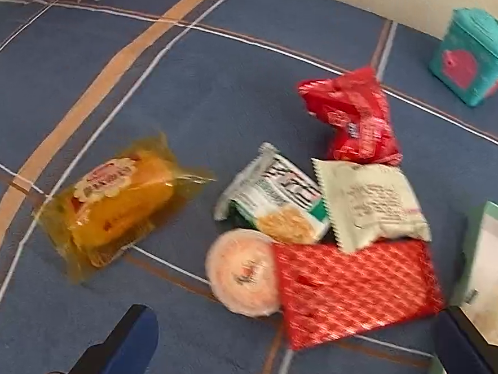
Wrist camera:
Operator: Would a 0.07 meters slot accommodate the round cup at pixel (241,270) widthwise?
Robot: Yes
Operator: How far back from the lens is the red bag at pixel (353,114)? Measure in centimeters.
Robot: 23.6 centimeters
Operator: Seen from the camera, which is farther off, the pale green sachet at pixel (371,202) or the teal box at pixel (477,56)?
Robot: The teal box
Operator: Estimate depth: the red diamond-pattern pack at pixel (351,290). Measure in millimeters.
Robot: 197 millimeters
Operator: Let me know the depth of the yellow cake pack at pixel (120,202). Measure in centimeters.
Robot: 18.2 centimeters
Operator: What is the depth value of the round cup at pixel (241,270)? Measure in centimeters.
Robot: 18.0 centimeters
